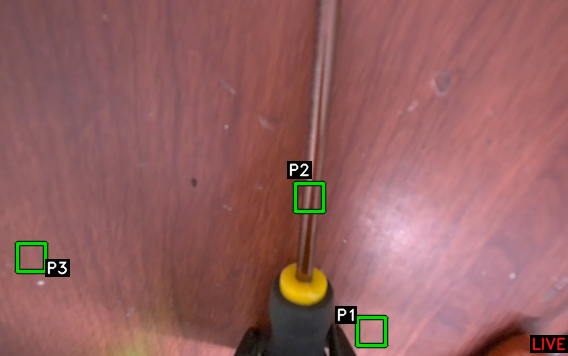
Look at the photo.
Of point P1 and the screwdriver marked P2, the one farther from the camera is point P1.
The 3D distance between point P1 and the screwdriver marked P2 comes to 5.9 cm.
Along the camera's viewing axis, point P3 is 7.9 cm out.
